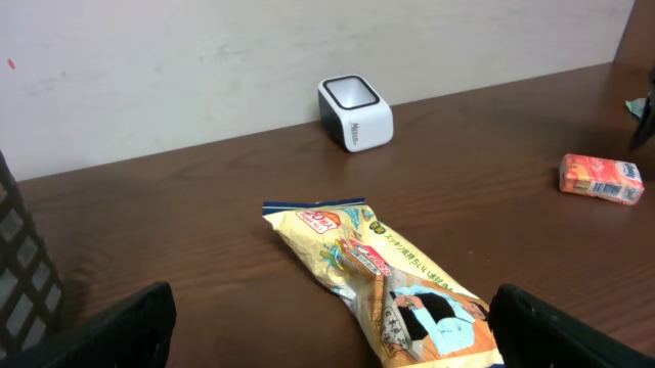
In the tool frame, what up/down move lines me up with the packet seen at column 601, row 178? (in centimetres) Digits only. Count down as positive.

8.9

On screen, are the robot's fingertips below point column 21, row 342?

Nope.

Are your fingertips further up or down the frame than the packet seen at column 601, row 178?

Down.

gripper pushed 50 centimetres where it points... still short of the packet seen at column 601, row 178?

Nope.

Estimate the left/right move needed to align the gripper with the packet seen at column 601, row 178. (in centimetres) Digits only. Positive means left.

-31.4

